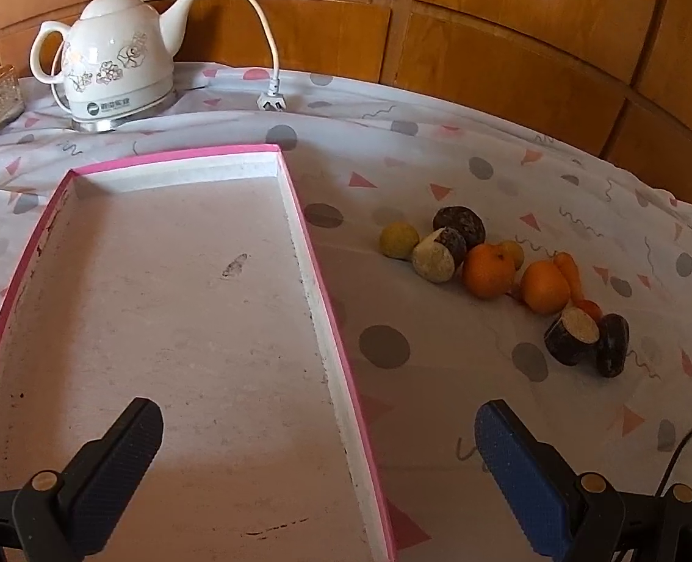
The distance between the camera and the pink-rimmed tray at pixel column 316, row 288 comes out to 20.1 cm.
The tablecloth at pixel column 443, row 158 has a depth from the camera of 38.7 cm.
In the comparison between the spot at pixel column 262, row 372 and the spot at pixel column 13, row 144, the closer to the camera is the spot at pixel column 262, row 372.
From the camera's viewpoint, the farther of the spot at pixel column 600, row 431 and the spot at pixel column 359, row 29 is the spot at pixel column 359, row 29.
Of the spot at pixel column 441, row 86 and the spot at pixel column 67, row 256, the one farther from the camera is the spot at pixel column 441, row 86.
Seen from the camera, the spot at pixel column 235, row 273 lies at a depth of 22.7 cm.
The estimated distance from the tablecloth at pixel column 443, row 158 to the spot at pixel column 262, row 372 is 31.0 cm.
